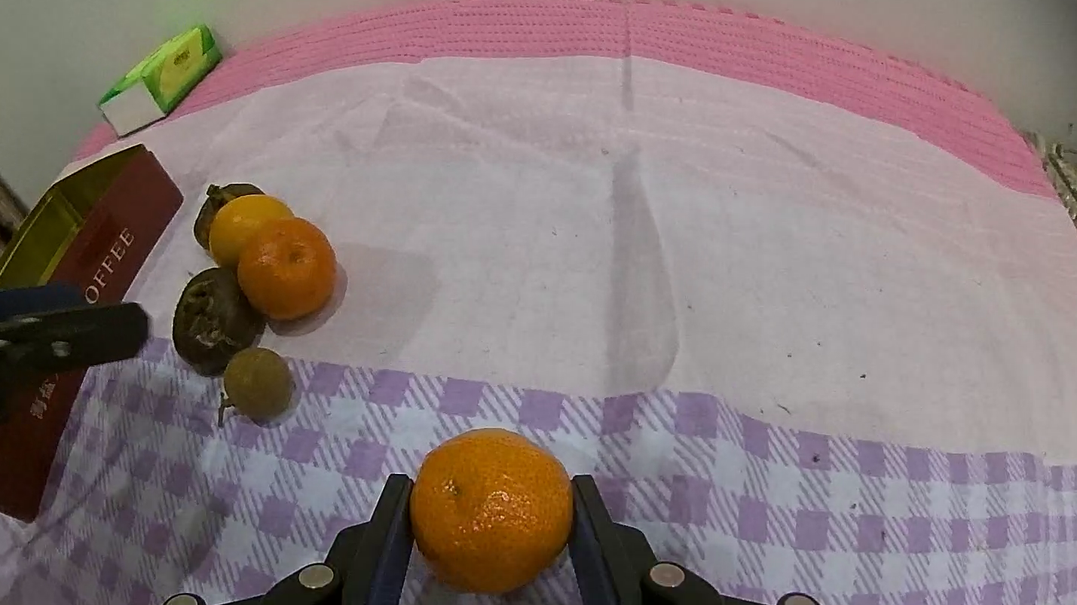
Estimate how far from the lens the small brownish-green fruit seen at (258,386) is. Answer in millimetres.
The depth is 139 millimetres.
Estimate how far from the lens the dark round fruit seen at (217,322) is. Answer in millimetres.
The depth is 154 millimetres.
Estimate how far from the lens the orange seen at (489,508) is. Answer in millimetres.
The depth is 94 millimetres.
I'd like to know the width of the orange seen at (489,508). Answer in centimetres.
Looks like 3.7 centimetres.
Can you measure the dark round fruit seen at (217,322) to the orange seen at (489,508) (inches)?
Straight line: 5.0 inches.
